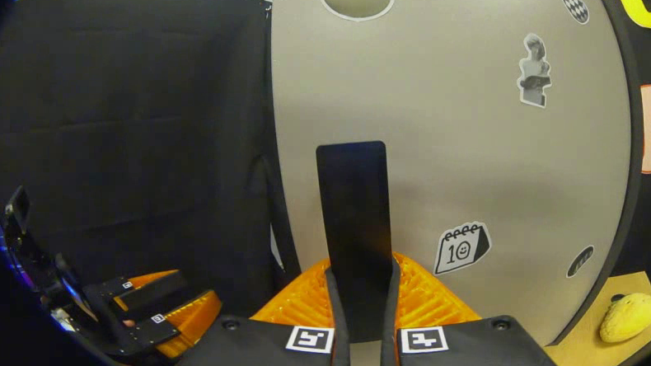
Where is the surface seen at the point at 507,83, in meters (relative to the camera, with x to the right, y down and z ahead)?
(0.117, -0.071, 0.132)

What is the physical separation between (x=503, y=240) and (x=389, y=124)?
12.3 centimetres

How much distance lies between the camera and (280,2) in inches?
4.87

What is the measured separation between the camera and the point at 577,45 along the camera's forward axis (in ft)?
0.390

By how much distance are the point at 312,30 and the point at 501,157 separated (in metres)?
0.146

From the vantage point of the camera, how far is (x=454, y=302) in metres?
0.088

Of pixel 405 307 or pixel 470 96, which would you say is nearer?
pixel 405 307

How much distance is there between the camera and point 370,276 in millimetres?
116

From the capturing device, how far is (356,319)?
0.119 meters

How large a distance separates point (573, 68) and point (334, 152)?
0.213 m

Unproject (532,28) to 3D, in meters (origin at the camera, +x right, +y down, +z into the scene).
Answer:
(0.153, -0.127, 0.121)

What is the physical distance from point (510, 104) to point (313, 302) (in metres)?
0.171

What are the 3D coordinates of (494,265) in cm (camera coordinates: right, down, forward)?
(11.7, 7.3, 15.7)

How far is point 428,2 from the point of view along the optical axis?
0.398 ft

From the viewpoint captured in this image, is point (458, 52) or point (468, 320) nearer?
point (468, 320)

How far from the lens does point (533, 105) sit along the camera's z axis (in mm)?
134

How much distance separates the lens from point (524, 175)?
14.4 cm

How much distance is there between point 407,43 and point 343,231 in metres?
0.120

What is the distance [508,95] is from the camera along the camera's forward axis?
0.439 feet

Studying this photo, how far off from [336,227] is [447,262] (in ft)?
0.307

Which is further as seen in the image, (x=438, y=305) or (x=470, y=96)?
(x=470, y=96)
